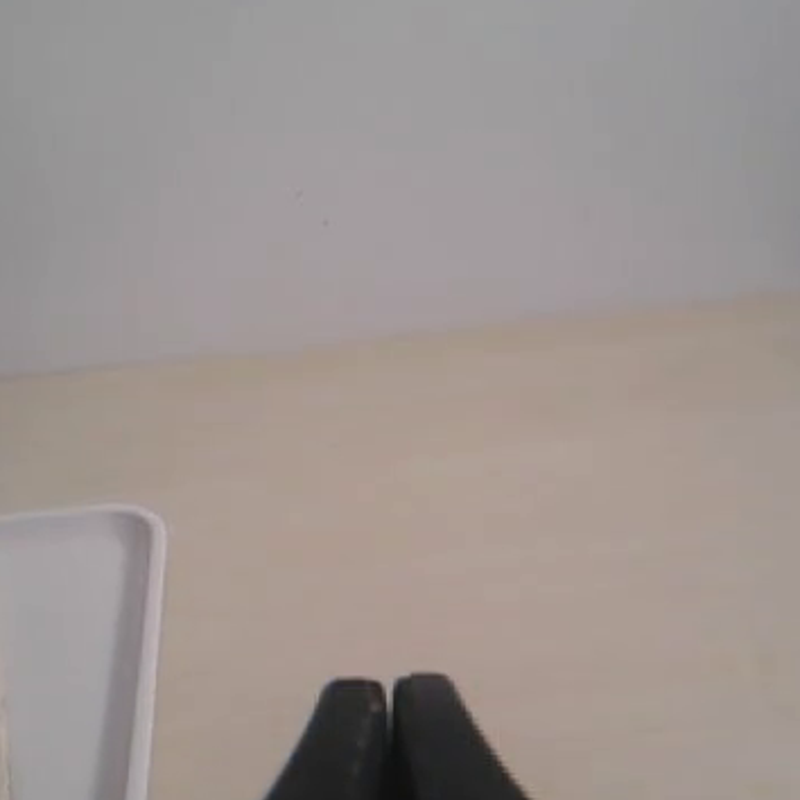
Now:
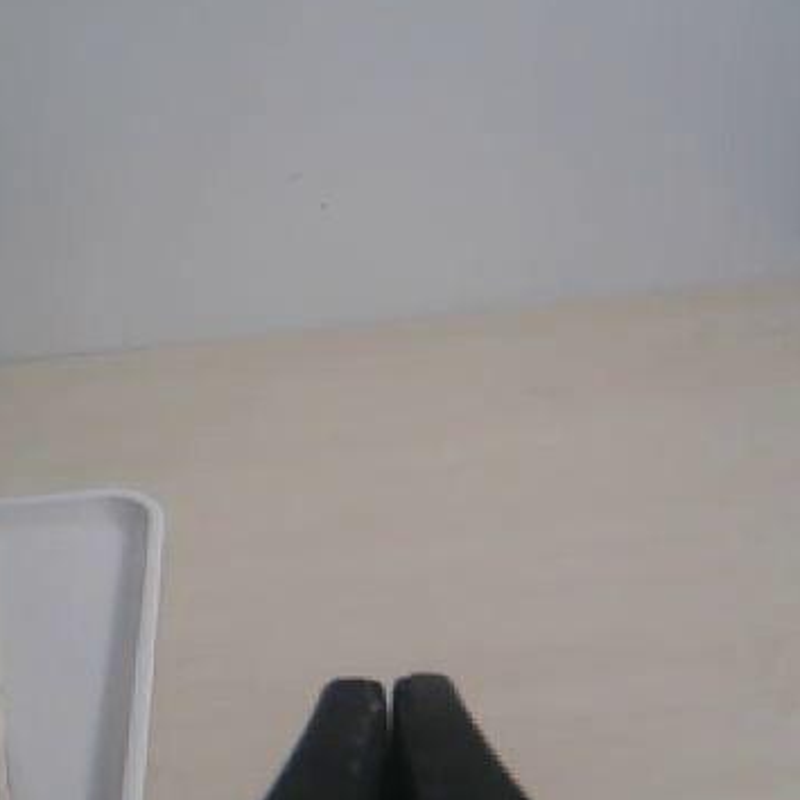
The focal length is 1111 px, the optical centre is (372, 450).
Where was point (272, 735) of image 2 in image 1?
[274, 749]
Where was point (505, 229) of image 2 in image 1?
[505, 244]
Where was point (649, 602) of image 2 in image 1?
[651, 615]
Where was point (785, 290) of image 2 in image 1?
[785, 304]
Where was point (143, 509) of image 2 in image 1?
[145, 523]
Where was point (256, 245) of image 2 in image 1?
[258, 260]
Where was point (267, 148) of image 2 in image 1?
[269, 164]
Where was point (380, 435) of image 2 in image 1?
[382, 449]
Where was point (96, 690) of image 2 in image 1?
[98, 704]
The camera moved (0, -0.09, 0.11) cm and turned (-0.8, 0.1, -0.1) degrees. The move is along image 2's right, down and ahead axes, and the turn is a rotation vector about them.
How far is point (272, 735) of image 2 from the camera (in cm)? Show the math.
Same point in image 1: (274, 749)
Lens distortion: small
With the camera's turn undone = (274, 749) rotated by (0.8, -0.1, 0.1) degrees = (272, 732)
Parallax in y = 732 − 735 = -3 px, too small to triangulate
Estimated depth ≈ 38.7 cm
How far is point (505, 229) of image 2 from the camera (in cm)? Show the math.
Same point in image 1: (505, 244)
Lens distortion: small
With the camera's turn undone = (505, 244) rotated by (0.8, -0.1, 0.1) degrees = (504, 228)
Parallax in x = 504 − 505 = -1 px, too small to triangulate
Estimated depth ≈ 69.6 cm
